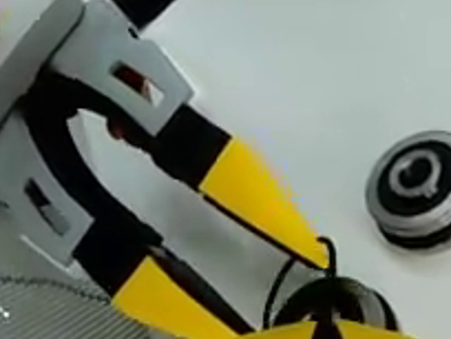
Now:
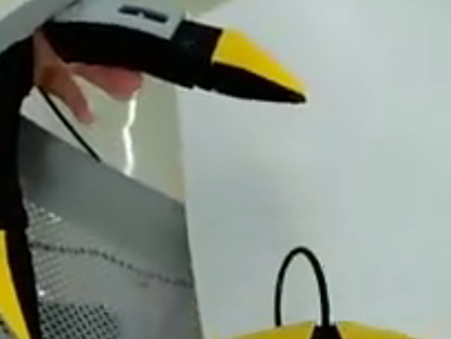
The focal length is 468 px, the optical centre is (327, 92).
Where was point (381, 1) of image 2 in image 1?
[224, 3]
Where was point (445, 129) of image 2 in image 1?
[272, 53]
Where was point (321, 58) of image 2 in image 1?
[185, 58]
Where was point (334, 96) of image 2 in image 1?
[196, 75]
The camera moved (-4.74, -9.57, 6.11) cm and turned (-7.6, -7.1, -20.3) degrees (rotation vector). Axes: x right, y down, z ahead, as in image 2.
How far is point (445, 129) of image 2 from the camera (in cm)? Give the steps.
Same point in image 1: (272, 53)
Lens distortion: small
Corrected for the turn = (272, 53) rotated by (7.6, 7.1, 20.3) degrees = (357, -16)
Disparity in y = -16 - 129 = -145 px
Pixels from centre = -16 - 92 = -108 px
Depth = (focal length · move down - pixels from centre · move ahead) / disparity = (468 · (-9.57) - (-108) · 6.11) / (-145) = (-4478.76 - (-659.88)) / (-145) = -3818.88 / (-145) = 26.3 cm
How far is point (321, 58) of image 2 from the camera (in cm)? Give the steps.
Same point in image 1: (185, 58)
Lens distortion: small
Corrected for the turn = (185, 58) rotated by (7.6, 7.1, 20.3) degrees = (274, -40)
Disparity in y = -40 - 58 = -98 px
Pixels from centre = -40 - 92 = -132 px
Depth = (focal length · move down - pixels from centre · move ahead) / disparity = (468 · (-9.57) - (-132) · 6.11) / (-98) = (-4478.76 - (-806.52)) / (-98) = -3672.24 / (-98) = 37.5 cm
